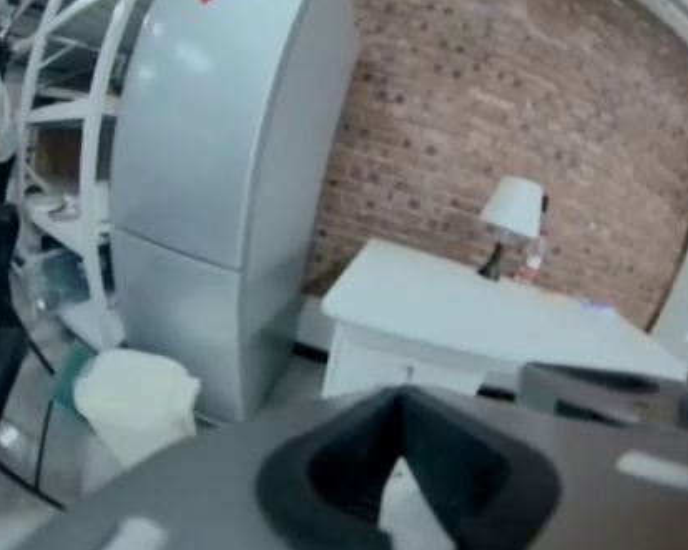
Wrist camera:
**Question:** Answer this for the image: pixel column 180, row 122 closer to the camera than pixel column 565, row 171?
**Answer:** Yes

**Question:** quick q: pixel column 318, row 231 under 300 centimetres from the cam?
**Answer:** Yes

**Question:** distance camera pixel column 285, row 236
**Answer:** 78.9 centimetres

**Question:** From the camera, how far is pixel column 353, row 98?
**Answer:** 89.2 centimetres

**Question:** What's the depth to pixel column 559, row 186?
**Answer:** 79.1 centimetres

